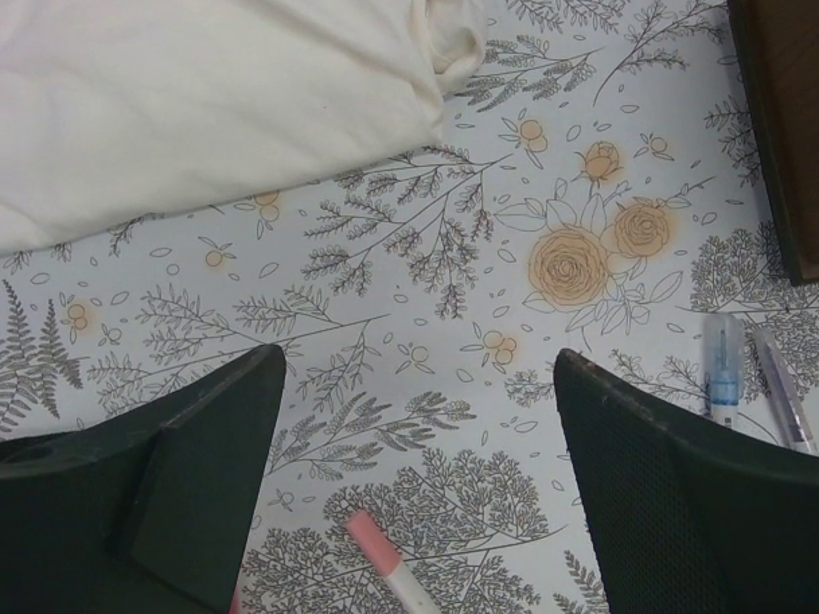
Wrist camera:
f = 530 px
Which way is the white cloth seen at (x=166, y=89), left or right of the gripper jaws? left
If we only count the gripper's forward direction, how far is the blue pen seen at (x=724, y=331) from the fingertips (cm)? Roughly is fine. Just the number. 6
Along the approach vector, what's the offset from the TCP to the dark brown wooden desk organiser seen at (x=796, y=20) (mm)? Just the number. 150
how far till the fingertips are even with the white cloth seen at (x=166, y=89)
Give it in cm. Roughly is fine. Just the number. 16
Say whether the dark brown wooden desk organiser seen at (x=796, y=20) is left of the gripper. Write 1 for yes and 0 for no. 0
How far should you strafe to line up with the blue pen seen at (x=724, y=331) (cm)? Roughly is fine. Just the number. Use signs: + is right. 15
